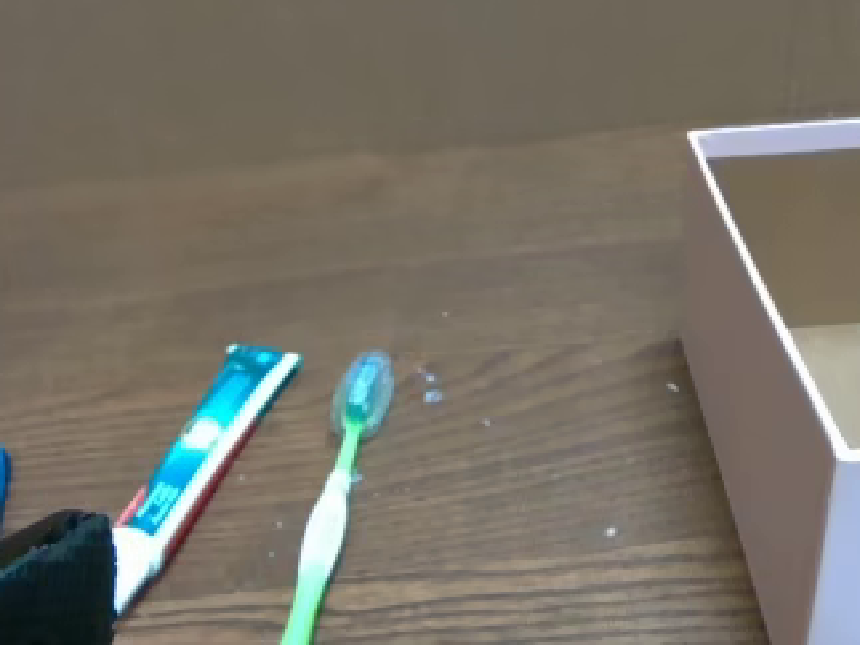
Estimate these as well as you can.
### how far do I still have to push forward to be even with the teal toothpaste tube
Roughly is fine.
16 cm.

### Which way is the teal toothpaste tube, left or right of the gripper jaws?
Left.

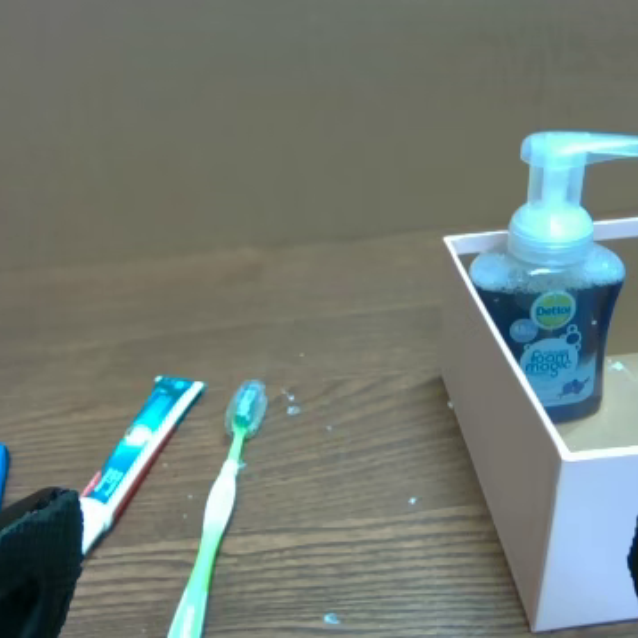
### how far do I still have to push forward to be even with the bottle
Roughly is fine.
21 cm.

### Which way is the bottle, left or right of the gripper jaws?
Right.

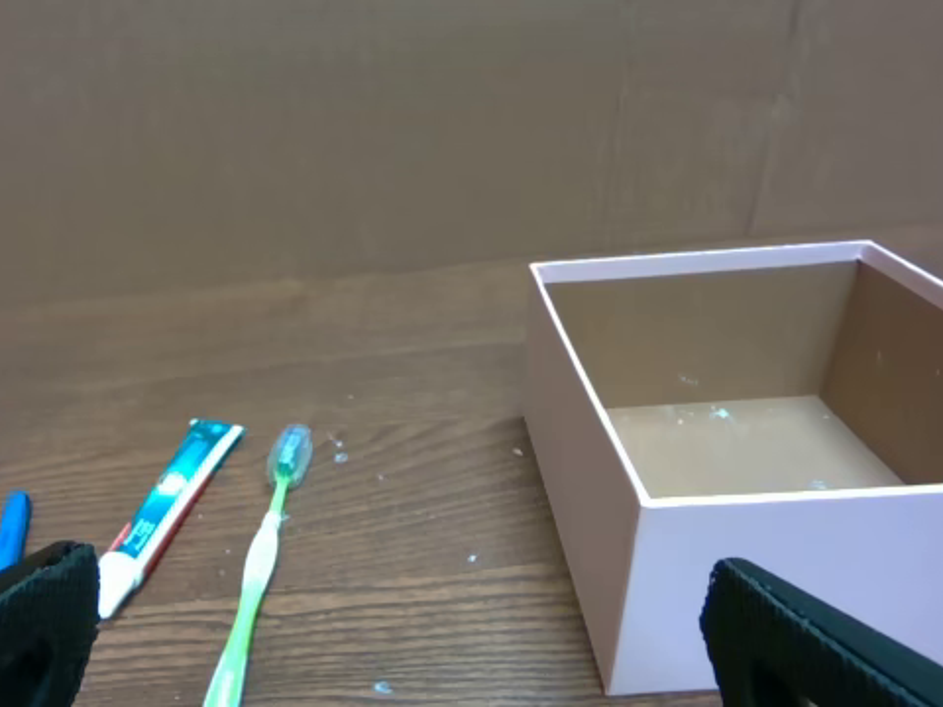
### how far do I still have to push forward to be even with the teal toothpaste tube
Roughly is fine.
15 cm.

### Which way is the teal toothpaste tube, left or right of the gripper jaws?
Left.

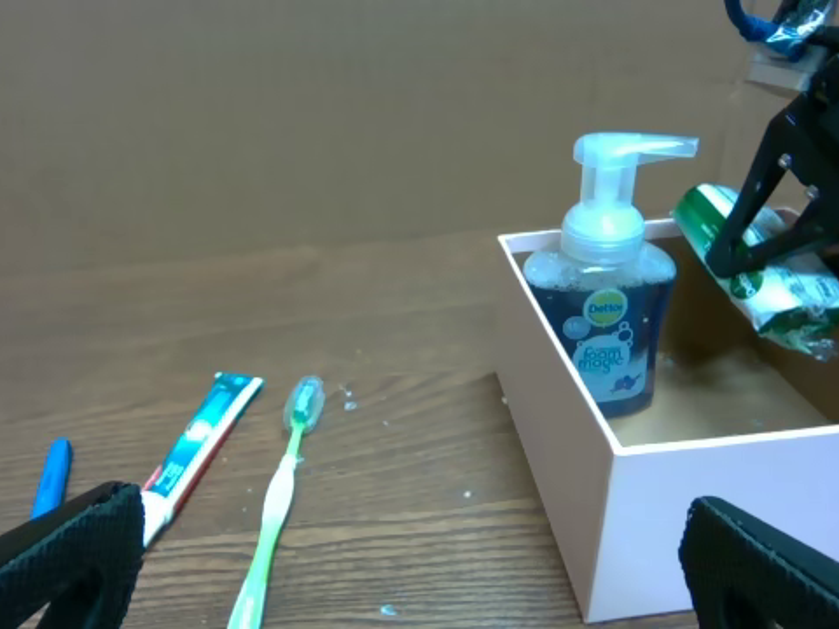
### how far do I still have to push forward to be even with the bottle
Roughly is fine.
21 cm.

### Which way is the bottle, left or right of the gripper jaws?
Right.

